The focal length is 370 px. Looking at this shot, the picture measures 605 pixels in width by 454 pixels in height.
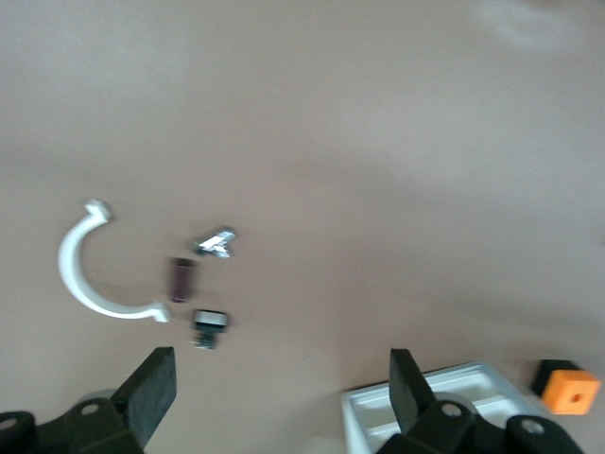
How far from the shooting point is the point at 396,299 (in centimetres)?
63.1

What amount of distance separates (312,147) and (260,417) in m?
0.488

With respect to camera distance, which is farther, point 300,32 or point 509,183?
point 509,183

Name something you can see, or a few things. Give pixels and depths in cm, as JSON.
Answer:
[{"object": "white curved clamp", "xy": [69, 285], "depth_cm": 51.3}]

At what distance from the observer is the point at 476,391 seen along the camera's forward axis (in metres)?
0.693

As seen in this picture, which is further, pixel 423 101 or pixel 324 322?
pixel 324 322

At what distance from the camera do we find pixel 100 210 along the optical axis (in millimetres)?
496

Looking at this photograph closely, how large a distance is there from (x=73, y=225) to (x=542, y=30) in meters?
0.725

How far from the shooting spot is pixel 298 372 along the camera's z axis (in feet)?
2.117

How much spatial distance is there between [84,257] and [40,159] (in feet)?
0.472

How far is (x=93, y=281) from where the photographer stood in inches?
21.13

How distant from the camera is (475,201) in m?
0.596

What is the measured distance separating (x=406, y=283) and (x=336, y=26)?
16.08 inches

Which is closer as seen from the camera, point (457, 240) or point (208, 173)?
point (208, 173)

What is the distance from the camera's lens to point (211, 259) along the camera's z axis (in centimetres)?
55.4

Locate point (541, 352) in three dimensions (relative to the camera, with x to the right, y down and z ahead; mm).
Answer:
(472, 243, 727)

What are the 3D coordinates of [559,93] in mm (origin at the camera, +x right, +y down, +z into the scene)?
(392, -213, 561)

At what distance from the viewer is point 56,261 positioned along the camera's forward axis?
1.700 ft
